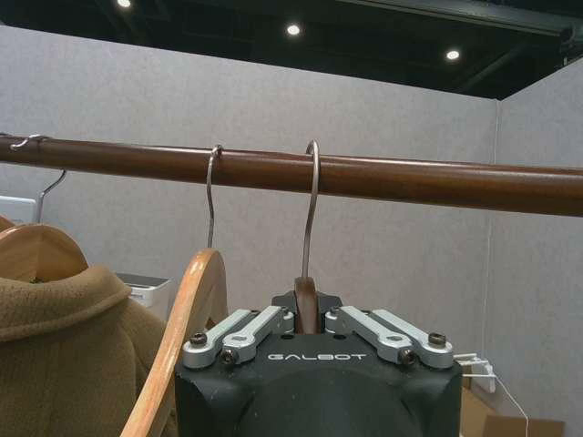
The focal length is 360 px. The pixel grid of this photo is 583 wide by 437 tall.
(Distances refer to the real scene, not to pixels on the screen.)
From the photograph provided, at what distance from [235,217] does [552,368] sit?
150.7cm

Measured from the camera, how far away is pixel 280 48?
194.60 inches

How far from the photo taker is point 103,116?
1775 millimetres

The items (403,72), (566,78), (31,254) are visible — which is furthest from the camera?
(403,72)

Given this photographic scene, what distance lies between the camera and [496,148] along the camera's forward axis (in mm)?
1928

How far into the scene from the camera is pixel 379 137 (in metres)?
1.86

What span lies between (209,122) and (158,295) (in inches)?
34.93

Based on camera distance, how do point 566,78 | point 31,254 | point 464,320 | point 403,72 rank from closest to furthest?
1. point 31,254
2. point 566,78
3. point 464,320
4. point 403,72

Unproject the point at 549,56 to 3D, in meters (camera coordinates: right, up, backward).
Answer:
(2.584, 1.631, -3.504)

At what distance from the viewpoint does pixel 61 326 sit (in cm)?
26.7

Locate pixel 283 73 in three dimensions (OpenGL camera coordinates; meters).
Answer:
(-0.022, 0.746, -1.787)

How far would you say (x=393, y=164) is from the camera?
203mm

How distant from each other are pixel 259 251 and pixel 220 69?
95.1 cm

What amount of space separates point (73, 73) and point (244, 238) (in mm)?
1191

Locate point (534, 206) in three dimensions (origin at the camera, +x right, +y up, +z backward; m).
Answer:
(0.127, 0.008, -0.183)

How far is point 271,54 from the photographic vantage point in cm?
492.7

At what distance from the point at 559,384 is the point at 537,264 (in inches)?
18.88

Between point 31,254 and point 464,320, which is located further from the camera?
point 464,320

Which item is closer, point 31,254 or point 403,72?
point 31,254

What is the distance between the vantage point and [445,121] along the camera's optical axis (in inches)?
74.32

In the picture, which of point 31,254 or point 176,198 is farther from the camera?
point 176,198

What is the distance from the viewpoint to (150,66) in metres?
1.80

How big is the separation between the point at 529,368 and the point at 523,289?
33.8cm
